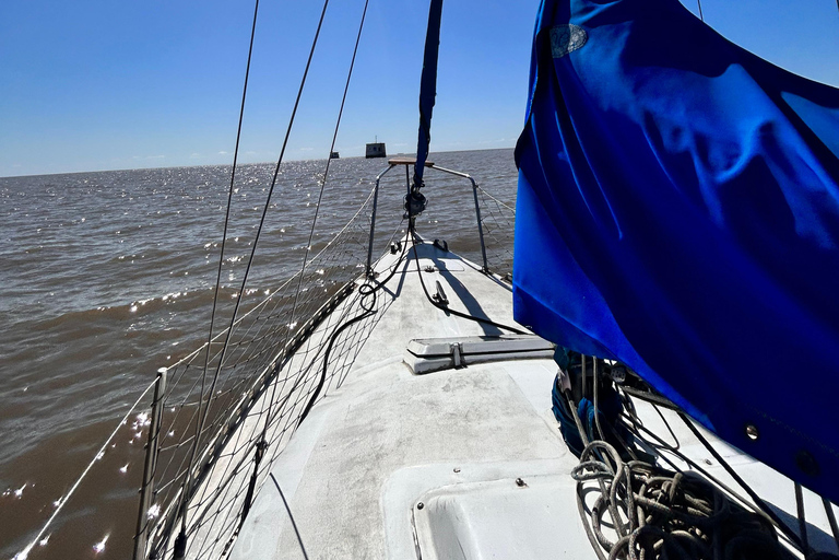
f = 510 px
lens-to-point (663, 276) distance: 96.9 centimetres
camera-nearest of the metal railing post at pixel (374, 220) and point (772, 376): point (772, 376)
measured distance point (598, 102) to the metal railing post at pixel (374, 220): 183.7 centimetres
